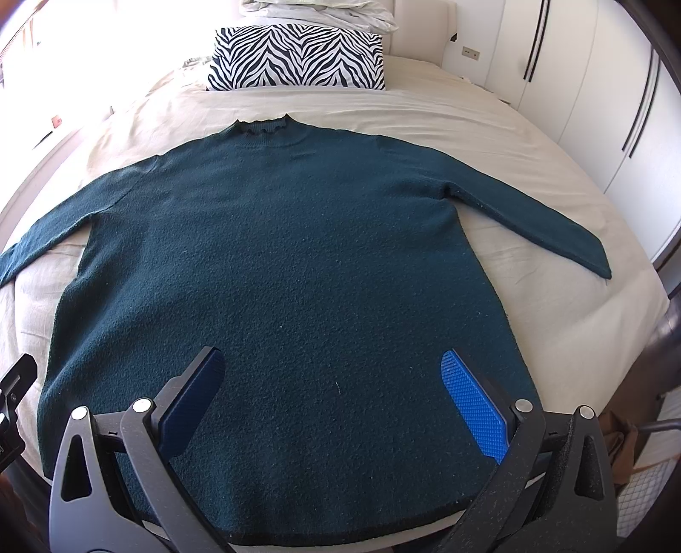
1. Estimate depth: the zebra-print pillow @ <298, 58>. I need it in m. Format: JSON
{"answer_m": 0.648}
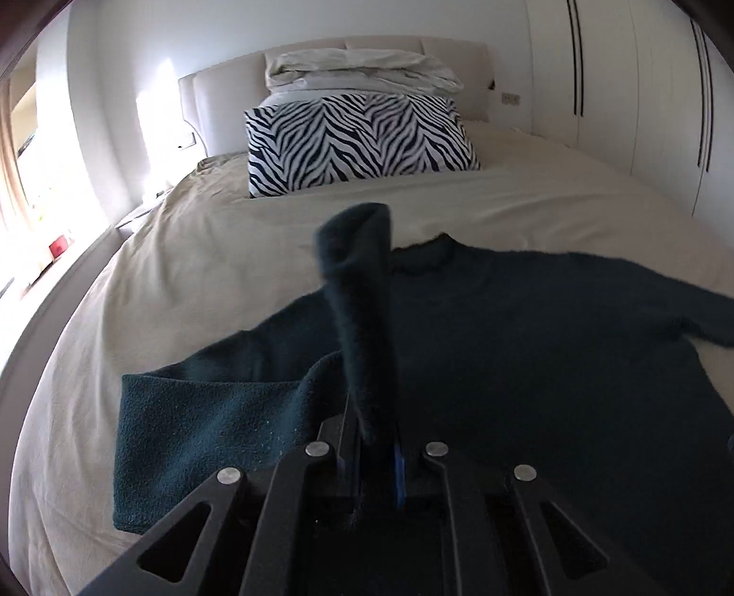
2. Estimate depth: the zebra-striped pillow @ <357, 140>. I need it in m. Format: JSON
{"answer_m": 0.647}
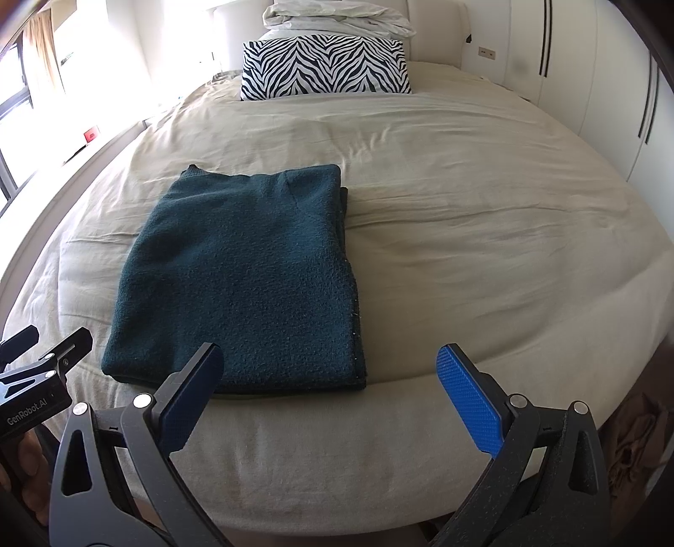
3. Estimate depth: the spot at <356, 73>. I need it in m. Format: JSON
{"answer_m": 0.706}
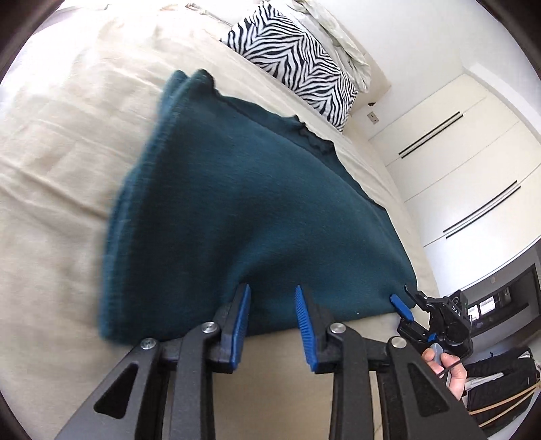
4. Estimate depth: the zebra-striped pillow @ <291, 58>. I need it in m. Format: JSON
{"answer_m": 0.533}
